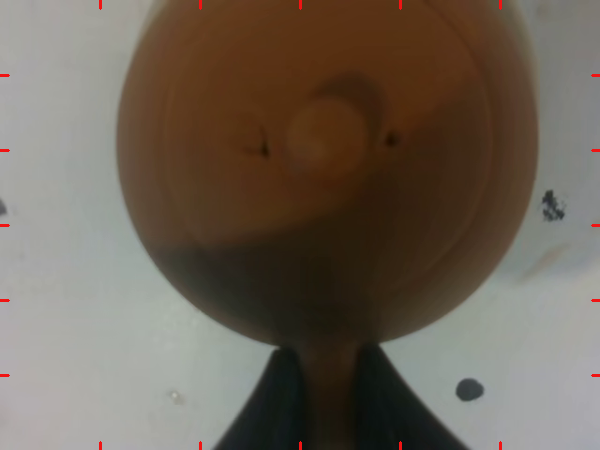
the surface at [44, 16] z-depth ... 0.16 m.
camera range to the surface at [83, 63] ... 0.16 m.
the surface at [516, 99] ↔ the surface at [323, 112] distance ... 0.05 m.
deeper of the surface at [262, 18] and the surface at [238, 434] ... The surface at [262, 18].
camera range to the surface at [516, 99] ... 0.15 m.
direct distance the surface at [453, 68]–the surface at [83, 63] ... 0.10 m.
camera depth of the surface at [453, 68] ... 0.15 m.
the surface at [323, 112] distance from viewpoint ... 0.14 m.
